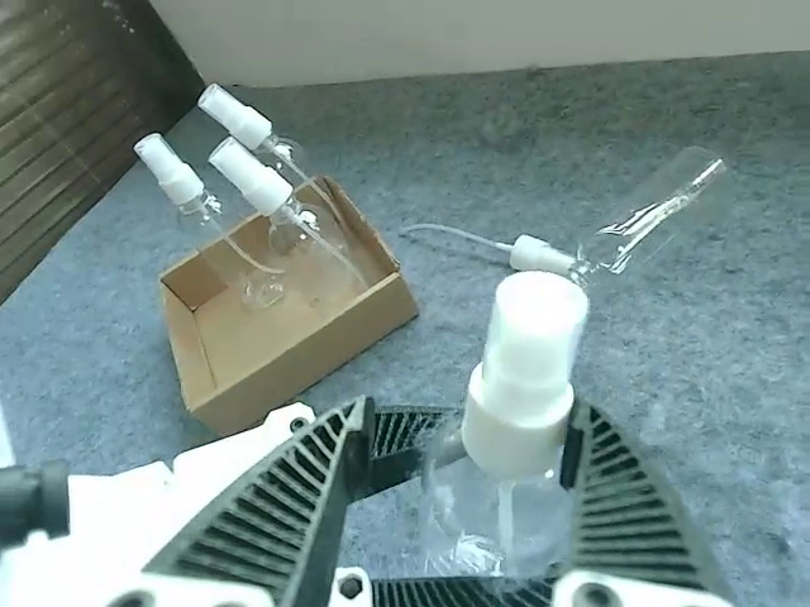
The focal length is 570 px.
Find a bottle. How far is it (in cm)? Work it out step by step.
Position in the image: (243, 271)
Edges: (136, 145), (274, 301)
Size in the image = √((274 − 136)² + (301 − 145)²) = 208 px
Physical size ≈ 14.4 cm
Distance from the camera = focal length × physical size ÷ size in the image = 570 × 14.4 ÷ 208 = 39.5 cm
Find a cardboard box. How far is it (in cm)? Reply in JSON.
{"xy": [234, 344], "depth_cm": 42.1}
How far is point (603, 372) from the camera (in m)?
0.307
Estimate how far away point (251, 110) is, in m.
0.364
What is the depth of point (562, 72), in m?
0.483
